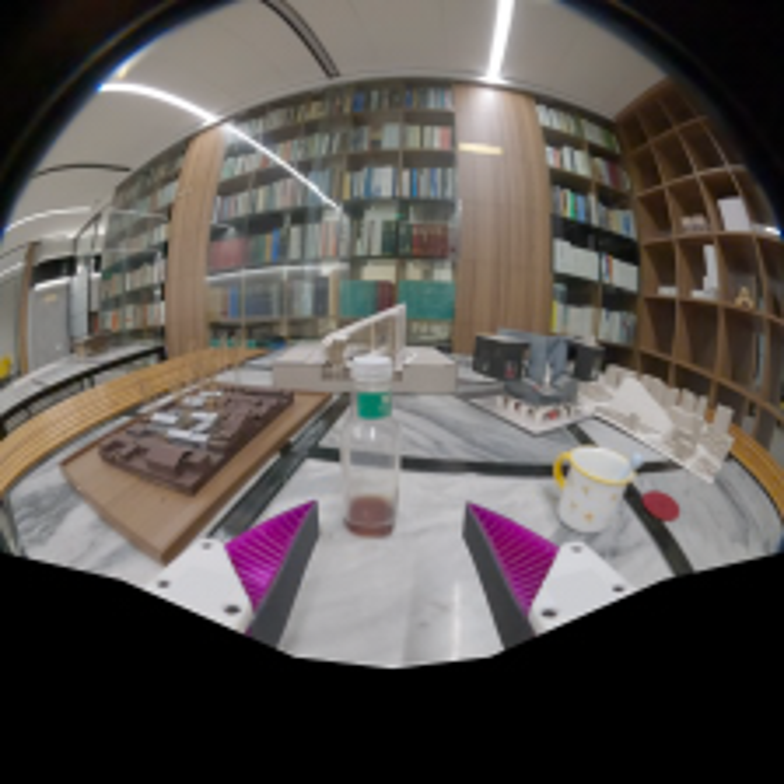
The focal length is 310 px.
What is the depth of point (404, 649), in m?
0.19
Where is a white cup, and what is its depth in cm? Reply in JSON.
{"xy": [593, 495], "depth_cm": 29.7}
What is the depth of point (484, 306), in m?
2.16
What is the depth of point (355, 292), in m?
2.28
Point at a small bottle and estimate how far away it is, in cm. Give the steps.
Position in the image: (372, 435)
Edges: (344, 444), (397, 444)
Span in the image = 397 - 344 = 53 px
True span ≈ 5.2 cm
Distance = focal length * true span / span in the image = 310 * 5.2 / 53 = 30.4 cm
